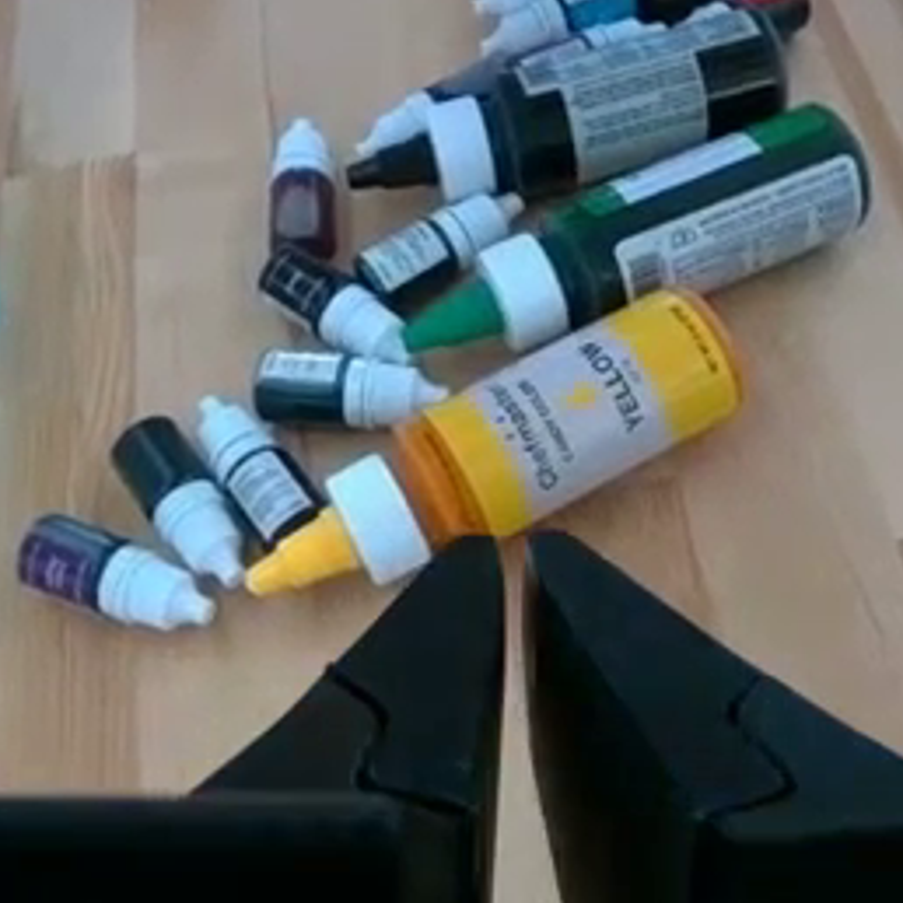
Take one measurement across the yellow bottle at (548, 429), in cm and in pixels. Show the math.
Physical size ≈ 12.1 cm
Edges: (250, 590), (725, 335)
Apparent size = sqrt((725 - 250)^2 + (590 - 335)^2) = 539 px
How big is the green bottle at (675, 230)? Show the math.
Physical size ≈ 12.0 cm
Edges: (406, 335), (863, 158)
Apparent size = sqrt((863 - 406)^2 + (335 - 158)^2) = 490 px
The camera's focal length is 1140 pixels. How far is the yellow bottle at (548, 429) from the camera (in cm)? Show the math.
Distance from the camera = focal length * physical size / apparent size = 1140 * 12.1 / 539 = 25.6 cm
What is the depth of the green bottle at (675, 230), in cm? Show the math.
Distance from the camera = focal length * physical size / apparent size = 1140 * 12.0 / 490 = 27.9 cm
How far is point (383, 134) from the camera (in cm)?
32.4
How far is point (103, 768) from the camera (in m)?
0.257
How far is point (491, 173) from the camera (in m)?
0.305
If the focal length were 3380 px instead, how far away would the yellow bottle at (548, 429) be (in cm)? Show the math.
Distance from the camera = focal length * physical size / apparent size = 3380 * 12.1 / 539 = 75.9 cm
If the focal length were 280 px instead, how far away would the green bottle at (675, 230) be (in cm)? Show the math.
Distance from the camera = focal length * physical size / apparent size = 280 * 12.0 / 490 = 6.9 cm
